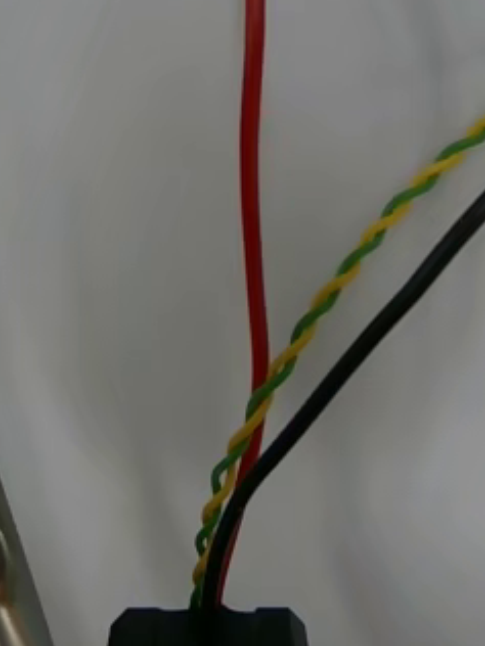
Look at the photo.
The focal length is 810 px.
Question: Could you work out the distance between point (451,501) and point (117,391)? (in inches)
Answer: Approx. 2.0 inches.

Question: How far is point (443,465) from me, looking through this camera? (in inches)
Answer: Approx. 4.6 inches.

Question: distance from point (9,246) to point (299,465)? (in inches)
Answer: Approx. 2.1 inches.

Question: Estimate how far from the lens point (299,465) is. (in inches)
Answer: Approx. 4.8 inches.

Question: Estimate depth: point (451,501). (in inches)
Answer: Approx. 4.7 inches.

